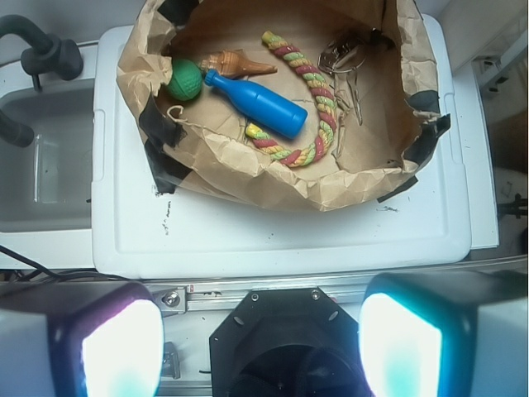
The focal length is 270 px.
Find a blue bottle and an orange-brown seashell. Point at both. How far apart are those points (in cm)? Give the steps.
Blue bottle: pixel (261, 104), depth ≈ 27.1 cm
Orange-brown seashell: pixel (239, 64), depth ≈ 28.4 cm
Offset across the image ≈ 5.3 cm
Depth offset = 28.4 - 27.1 = 1.3 cm
Straight-line distance = √(offset across the image² + depth offset²) = √(5.3² + 1.3²) = 5.5 cm
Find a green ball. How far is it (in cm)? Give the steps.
Location: (186, 80)
Opposite edges: (180, 101), (190, 61)
Span in pixels = √((190 - 180)² + (101 - 61)²) = 41 px
Actual span ≈ 4.2 cm
Depth = focal length × actual span / span in pixels = 270 × 4.2 / 41 = 27.7 cm
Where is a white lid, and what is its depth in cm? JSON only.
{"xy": [289, 231], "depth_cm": 29.6}
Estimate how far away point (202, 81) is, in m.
0.296
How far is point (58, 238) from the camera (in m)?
0.315
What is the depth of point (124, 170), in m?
0.305
